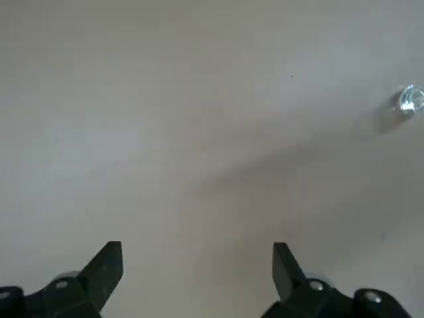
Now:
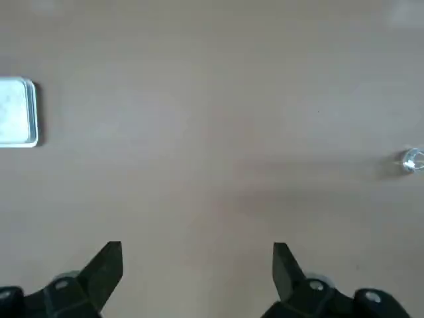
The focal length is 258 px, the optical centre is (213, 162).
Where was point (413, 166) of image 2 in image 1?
[412, 107]
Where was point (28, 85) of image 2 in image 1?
out of view
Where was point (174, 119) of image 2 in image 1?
[125, 133]
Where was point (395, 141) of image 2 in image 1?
[384, 85]
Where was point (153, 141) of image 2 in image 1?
[107, 167]
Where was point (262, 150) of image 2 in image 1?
[240, 139]
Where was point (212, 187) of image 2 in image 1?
[196, 199]
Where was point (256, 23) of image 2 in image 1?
out of view
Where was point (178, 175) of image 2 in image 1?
[151, 198]
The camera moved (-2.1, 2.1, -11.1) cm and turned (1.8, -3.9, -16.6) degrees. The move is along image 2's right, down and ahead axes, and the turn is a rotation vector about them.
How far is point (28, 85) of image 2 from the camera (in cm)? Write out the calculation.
Same point in image 1: out of view, so can't triangulate
Estimated depth ~ 58.0 cm
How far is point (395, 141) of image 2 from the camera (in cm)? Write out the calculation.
Same point in image 1: (384, 85)
Lens distortion: small
With the camera's turn undone = (384, 85) rotated by (-1.8, 3.9, 16.6) degrees = (424, 147)
Disparity in x = 424 - 395 = 29 px
Pixels from centre = 424 - 213 = 211 px
Depth = (focal length * move right - pixels from centre * move ahead) / disparity = (258 * (-2.1) - 211 * (-11.1)) / 29 = (-541.8 - (-2342.1)) / 29 = 1800.3 / 29 = 62.1 cm
